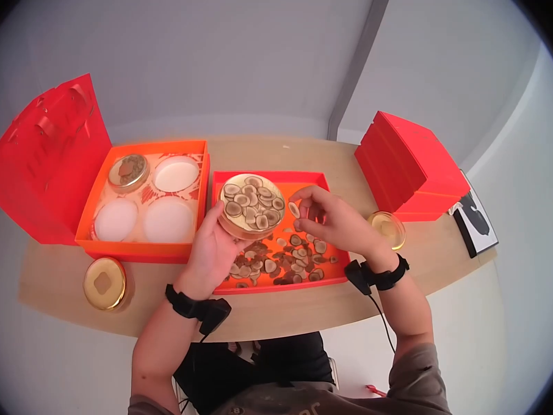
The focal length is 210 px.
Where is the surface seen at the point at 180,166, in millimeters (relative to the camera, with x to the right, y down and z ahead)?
(-240, -106, 489)

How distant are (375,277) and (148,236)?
1.437 ft

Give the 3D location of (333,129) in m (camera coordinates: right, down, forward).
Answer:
(0.367, -0.501, 1.268)

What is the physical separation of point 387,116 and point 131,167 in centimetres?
73.2

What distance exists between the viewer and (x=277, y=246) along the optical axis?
1.526ft

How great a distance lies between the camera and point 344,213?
0.295 metres

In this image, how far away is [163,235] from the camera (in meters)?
0.394

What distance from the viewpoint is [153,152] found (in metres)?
0.486

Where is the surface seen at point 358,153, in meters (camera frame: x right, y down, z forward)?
(0.288, -0.188, 0.691)

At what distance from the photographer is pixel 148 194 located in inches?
16.60

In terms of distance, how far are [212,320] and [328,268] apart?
0.276m

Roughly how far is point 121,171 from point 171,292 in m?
0.341

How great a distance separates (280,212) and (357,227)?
0.137 meters

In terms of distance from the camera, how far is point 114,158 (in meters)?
0.431

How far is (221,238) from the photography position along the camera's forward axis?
34.6cm

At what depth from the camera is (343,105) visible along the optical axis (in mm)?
1130

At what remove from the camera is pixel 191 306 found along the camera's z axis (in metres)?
0.281
